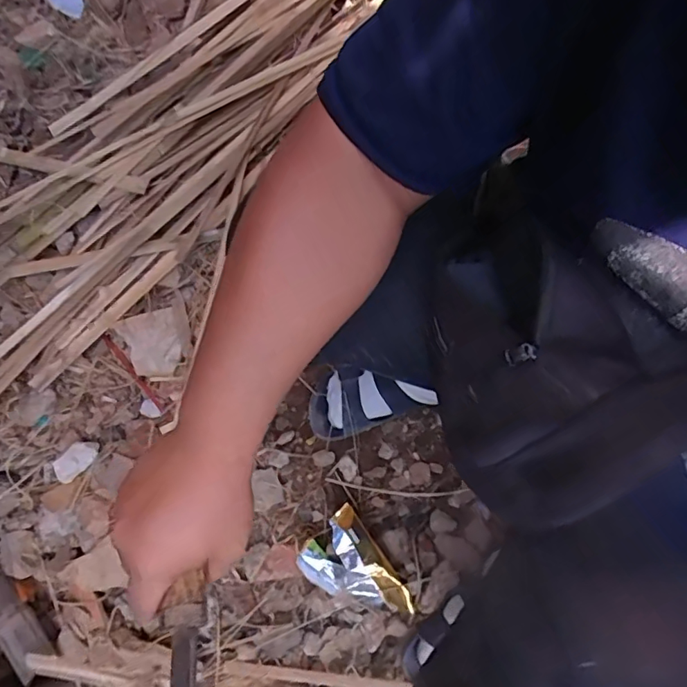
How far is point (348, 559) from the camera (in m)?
0.655
